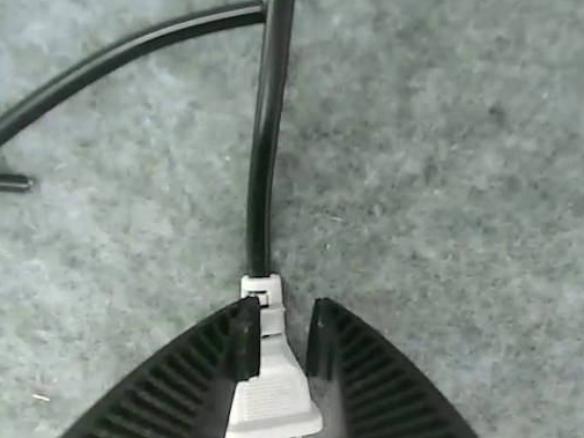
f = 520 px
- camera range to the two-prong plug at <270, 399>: 12.5 centimeters
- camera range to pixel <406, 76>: 11.5 centimeters
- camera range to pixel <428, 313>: 12.7 centimeters
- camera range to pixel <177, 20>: 11.4 centimeters
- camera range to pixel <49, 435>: 13.9 centimeters
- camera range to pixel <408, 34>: 11.4 centimeters
